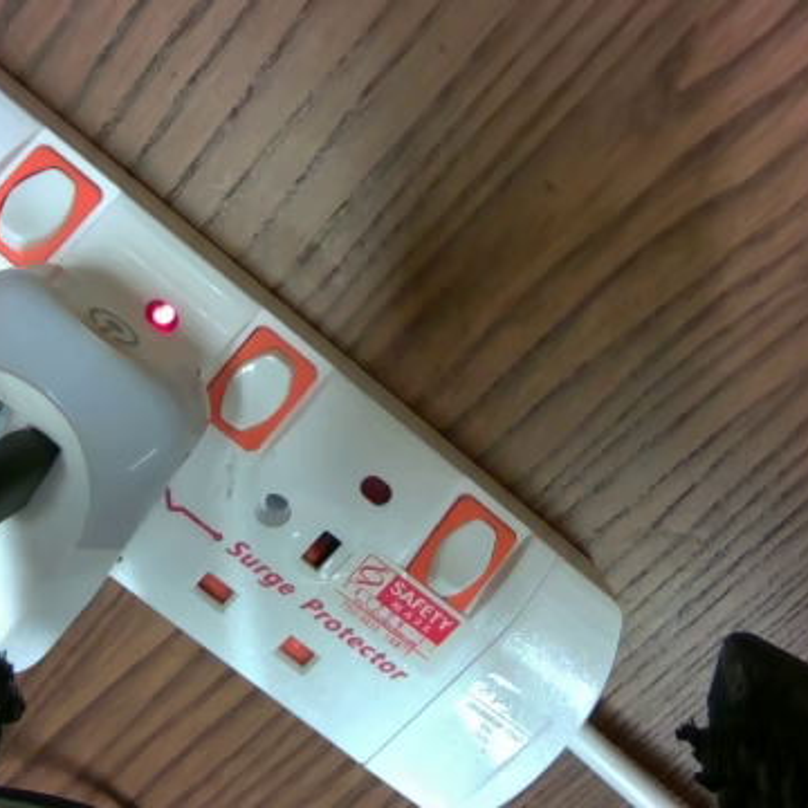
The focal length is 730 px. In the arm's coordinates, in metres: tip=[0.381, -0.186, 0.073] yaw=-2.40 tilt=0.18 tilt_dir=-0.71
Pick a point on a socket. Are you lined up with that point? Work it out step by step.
Socket: at (391, 559)
Where the gripper would land: (368, 507)
Offset right in the image: about 0.005 m
Offset up in the image: about -0.011 m
Image right, in the arm's axes = (cos(yaw), sin(yaw)) = (cos(-2.40), sin(-2.40)) = (-0.737, -0.675)
Image up, in the arm's axes = (-sin(yaw), cos(yaw)) = (0.675, -0.737)
Move = offset right * image right + offset up * image up = 0.005 * (-0.737, -0.675) + (-0.011) * (0.675, -0.737) = (-0.011, 0.005) m
Goal = tip + move = (0.381, -0.186) + (-0.011, 0.005) = (0.370, -0.181) m
Length of the move = sqrt((-0.011)^2 + 0.005^2) = 0.012 m
Lined up (within 0.02 m)? 0.012 < 0.02, so yes
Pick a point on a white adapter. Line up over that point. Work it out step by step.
White adapter: at (113, 387)
Where the gripper would land: (368, 507)
Offset right in the image: about -0.039 m
Offset up in the image: about 0.032 m
Image right, in the arm's axes = (cos(yaw), sin(yaw)) = (cos(-2.40), sin(-2.40)) = (-0.737, -0.675)
Image up, in the arm's axes = (-sin(yaw), cos(yaw)) = (0.675, -0.737)
Move = offset right * image right + offset up * image up = -0.039 * (-0.737, -0.675) + 0.032 * (0.675, -0.737) = (0.050, 0.003) m
Goal = tip + move = (0.381, -0.186) + (0.050, 0.003) = (0.431, -0.183) m
Length of the move = sqrt(0.050^2 + 0.003^2) = 0.050 m
Already lined up (within 0.02 m)? 0.050 >= 0.02, so no
